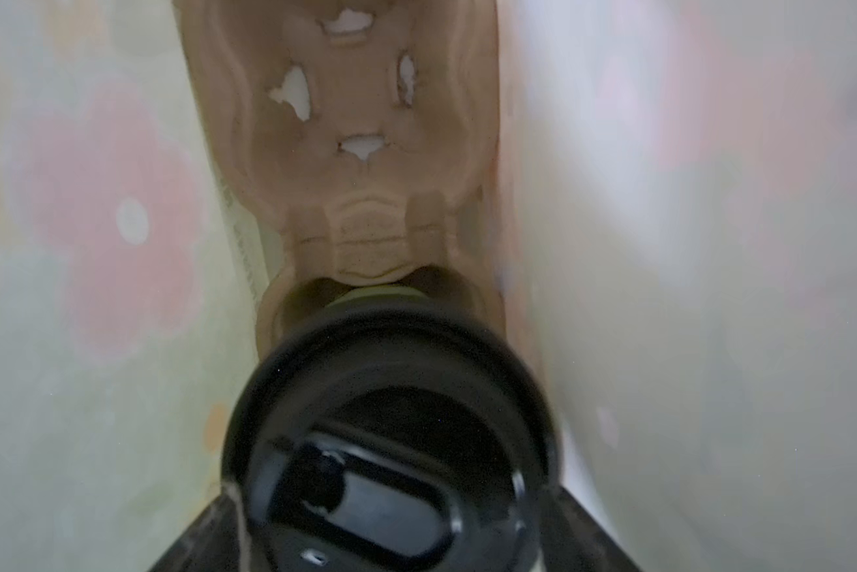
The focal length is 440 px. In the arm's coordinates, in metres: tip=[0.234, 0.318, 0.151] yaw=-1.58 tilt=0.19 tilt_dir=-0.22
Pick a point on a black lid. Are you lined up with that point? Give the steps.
Black lid: at (389, 456)
Where the gripper would land: (385, 491)
Gap right in the image ≈ 0.001 m
Gap up in the image ≈ 0.006 m
Image right, in the arm's axes = (cos(yaw), sin(yaw)) = (cos(-1.58), sin(-1.58)) = (-0.009, -1.000)
Image up, in the arm's axes = (-sin(yaw), cos(yaw)) = (1.000, -0.009)
Move = gap right × image right + gap up × image up = 0.001 × (-0.009, -1.000) + 0.006 × (1.000, -0.009) = (0.006, -0.001) m
New position = tip + move = (0.234, 0.318) + (0.006, -0.001) = (0.240, 0.317) m
Length of the move = √(0.006² + (-0.001)²) = 0.006 m
Lined up (within 0.02 m)? 0.006 < 0.02, so yes
